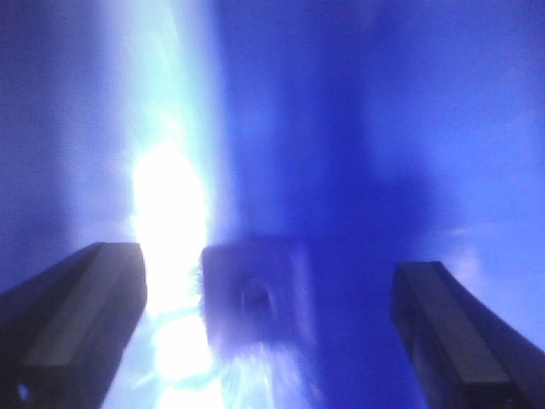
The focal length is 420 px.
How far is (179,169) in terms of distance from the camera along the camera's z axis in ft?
0.83

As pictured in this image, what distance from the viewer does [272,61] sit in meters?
0.27

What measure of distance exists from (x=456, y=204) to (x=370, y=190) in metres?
0.05

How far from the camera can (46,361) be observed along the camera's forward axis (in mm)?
74

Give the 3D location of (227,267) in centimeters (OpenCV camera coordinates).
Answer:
(-1.5, 3.7, 18.7)

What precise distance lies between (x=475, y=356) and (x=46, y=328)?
8.0 centimetres

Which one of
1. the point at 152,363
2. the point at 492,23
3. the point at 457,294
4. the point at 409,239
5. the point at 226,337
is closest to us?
the point at 457,294

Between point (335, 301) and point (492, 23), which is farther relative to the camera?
point (492, 23)

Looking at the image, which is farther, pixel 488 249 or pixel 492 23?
pixel 492 23

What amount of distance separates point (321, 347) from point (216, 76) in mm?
172

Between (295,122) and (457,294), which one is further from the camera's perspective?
(295,122)

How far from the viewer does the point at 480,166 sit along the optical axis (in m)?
0.26

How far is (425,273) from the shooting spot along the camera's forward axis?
0.339 feet

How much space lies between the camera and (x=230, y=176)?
0.824 feet

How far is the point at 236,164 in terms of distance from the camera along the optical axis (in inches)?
10.02

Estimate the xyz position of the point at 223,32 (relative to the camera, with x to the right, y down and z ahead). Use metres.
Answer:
(-0.025, -0.098, 0.271)

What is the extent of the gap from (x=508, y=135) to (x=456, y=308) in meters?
0.21

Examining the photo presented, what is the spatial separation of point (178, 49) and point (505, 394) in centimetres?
25.0

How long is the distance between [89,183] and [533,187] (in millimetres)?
271

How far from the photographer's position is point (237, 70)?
0.27 meters

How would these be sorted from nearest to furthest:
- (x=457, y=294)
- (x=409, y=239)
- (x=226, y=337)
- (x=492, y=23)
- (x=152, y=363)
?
(x=457, y=294) → (x=226, y=337) → (x=152, y=363) → (x=409, y=239) → (x=492, y=23)

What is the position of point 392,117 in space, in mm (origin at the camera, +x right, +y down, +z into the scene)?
(83, -43, 267)

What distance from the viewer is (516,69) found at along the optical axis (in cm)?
27.0
